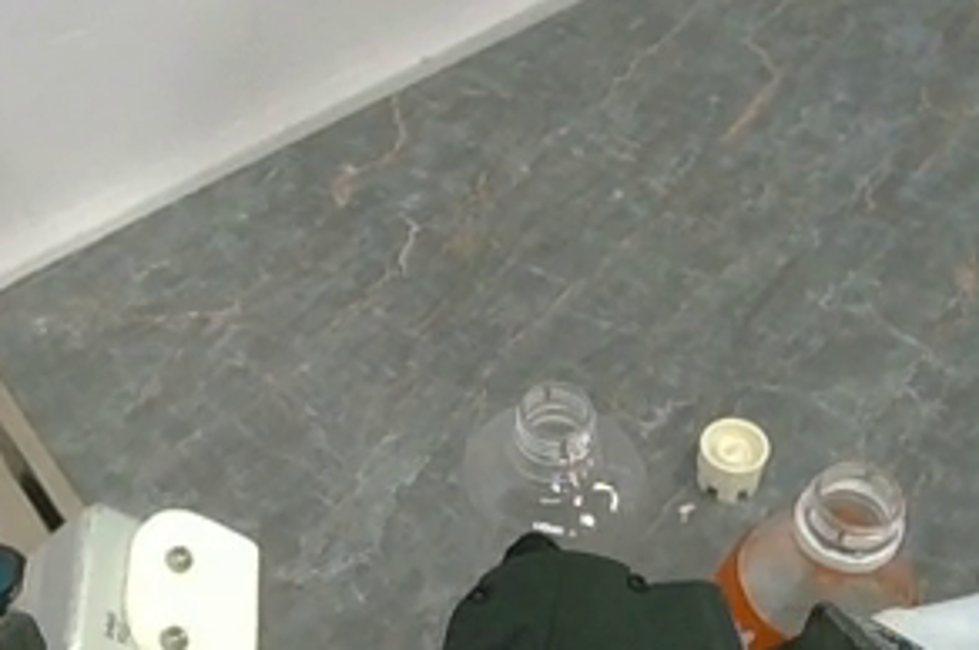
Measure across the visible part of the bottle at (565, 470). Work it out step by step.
Physical size ≈ 5.3 cm
Endpoints: (508, 528), (612, 424)
Size in pixels = √((612 − 508)² + (528 − 424)²) = 147 px
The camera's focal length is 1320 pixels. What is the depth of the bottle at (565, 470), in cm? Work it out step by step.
Depth = focal length × physical size / size in pixels = 1320 × 5.3 / 147 = 47.6 cm
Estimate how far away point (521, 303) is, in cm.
72.2
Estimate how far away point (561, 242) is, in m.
0.749
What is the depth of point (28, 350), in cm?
71.1
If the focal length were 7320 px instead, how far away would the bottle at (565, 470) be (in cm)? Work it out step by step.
Depth = focal length × physical size / size in pixels = 7320 × 5.3 / 147 = 263.9 cm
